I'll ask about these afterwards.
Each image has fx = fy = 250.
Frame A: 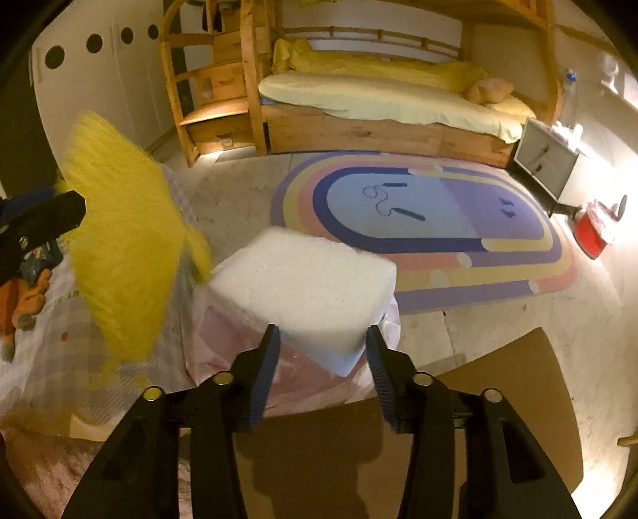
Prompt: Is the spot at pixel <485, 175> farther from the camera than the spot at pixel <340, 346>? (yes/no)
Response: Yes.

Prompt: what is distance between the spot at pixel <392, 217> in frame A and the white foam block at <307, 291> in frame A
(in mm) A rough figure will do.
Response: 780

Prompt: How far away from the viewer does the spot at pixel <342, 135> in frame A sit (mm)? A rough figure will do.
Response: 1100

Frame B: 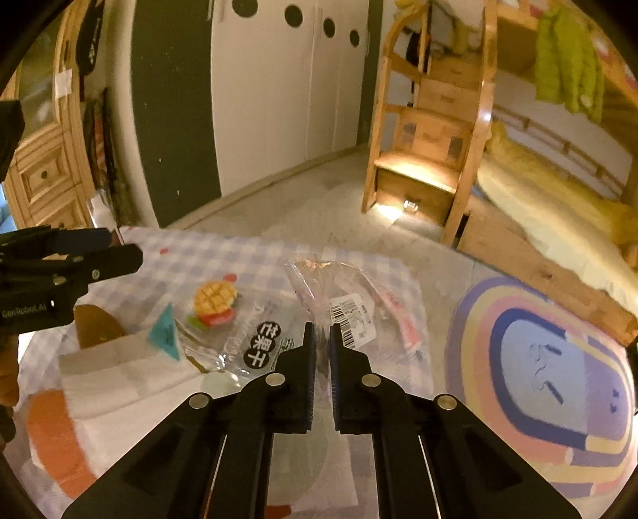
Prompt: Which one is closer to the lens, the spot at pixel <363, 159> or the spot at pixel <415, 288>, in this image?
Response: spot at pixel <415, 288>

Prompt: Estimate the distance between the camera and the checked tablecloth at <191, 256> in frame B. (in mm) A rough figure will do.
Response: 259

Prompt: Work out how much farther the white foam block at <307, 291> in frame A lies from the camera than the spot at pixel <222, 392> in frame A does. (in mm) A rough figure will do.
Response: 61

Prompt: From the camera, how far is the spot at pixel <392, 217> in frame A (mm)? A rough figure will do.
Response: 836

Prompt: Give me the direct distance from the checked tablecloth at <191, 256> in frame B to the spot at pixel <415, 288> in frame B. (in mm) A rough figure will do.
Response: 261

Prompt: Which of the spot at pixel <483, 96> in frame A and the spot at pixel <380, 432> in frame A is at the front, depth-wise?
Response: spot at pixel <380, 432> in frame A

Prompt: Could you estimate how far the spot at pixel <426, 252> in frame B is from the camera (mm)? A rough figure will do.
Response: 1010

